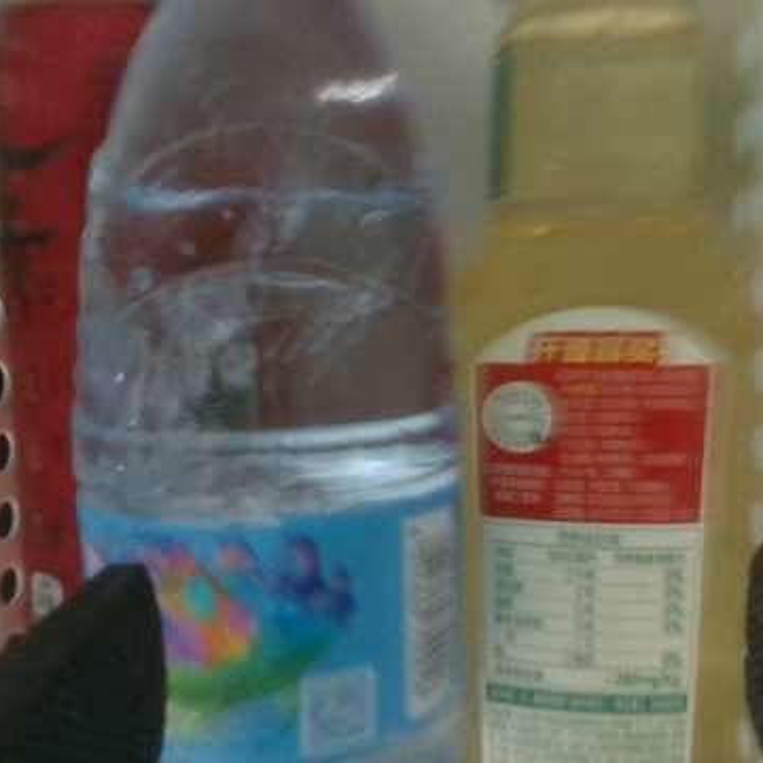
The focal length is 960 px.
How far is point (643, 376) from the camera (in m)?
0.208
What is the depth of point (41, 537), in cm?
21.5
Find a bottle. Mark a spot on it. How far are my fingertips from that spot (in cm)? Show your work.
Where the fingertips would meet: at (463, 631), depth ≈ 11.9 cm
Bottle: at (270, 414), depth ≈ 17.2 cm
Ahead = object depth - fingertip depth = 17.2 - 11.9 = 5.3 cm
Right of the fingertips ≈ -3.3 cm
Down from the fingertips ≈ -2.5 cm
Total distance = √(ahead² + right² + down²) = √(5.3² + (-3.3)² + (-2.5)²) = 6.7 cm
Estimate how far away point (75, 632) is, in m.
0.097
